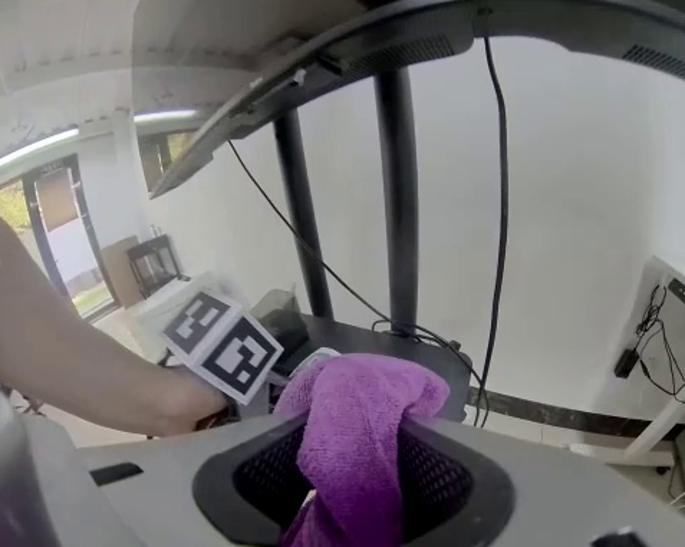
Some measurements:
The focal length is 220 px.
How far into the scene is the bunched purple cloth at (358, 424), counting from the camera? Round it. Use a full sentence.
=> The bunched purple cloth at (358, 424) appears at a camera distance of 7 cm.
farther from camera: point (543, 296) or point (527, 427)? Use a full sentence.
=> Given point (543, 296) and point (527, 427), the farther one from the lens is point (527, 427).
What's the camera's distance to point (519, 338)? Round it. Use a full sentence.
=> Point (519, 338) lies at roughly 54 cm from the camera.
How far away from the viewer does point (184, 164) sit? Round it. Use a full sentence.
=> Measured from the camera, point (184, 164) is 36 cm away.
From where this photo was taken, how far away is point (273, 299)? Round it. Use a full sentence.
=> Relative to the camera, point (273, 299) sits at a depth of 39 cm.
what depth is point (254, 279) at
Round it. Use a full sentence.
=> The range from the camera to point (254, 279) is 136 cm.
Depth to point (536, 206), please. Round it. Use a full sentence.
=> The image puts point (536, 206) at a depth of 42 cm.
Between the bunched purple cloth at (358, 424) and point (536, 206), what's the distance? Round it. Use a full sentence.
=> The actual distance between the bunched purple cloth at (358, 424) and point (536, 206) is close to 63 cm.
